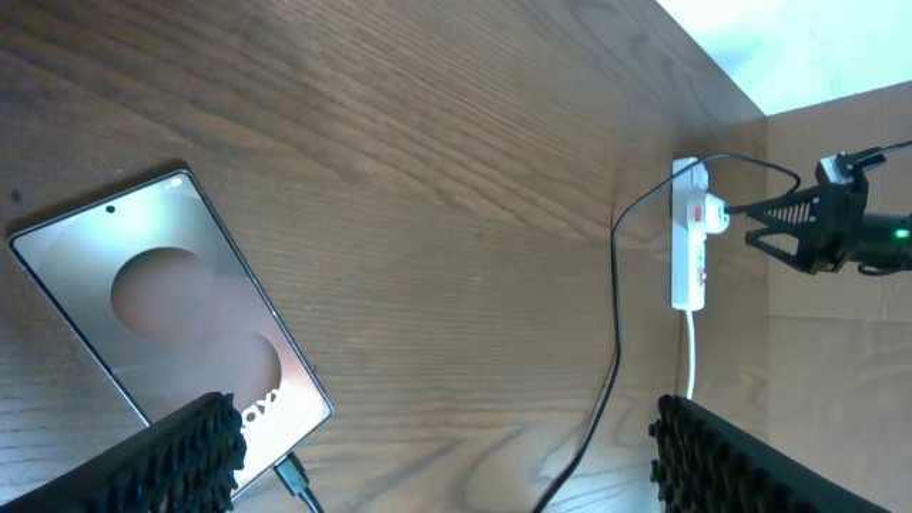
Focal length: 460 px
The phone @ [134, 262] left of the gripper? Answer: Yes.
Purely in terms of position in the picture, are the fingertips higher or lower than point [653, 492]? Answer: Higher.
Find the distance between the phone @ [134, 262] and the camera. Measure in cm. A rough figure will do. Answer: 22
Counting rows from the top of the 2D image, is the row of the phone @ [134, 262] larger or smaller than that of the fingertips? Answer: Smaller.
